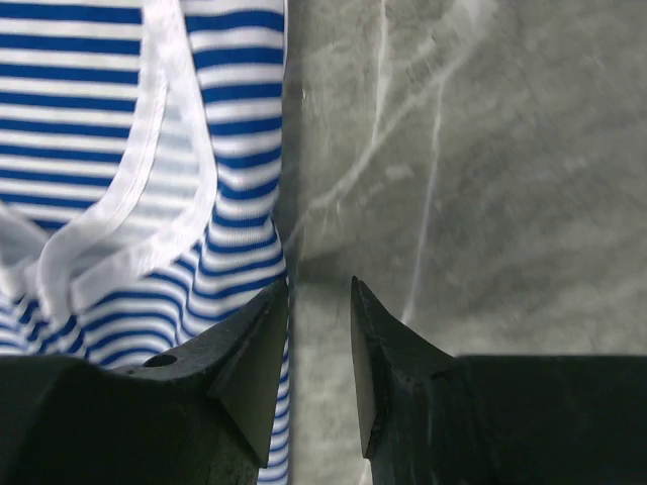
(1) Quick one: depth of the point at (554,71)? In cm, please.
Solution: 12 centimeters
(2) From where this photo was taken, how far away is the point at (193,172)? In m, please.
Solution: 0.14 meters
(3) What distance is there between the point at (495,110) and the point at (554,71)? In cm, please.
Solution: 2 centimeters
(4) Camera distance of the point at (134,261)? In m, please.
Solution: 0.16 meters
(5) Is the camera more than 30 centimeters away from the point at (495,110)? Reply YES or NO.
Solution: NO
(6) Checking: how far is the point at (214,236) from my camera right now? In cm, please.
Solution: 14 centimeters
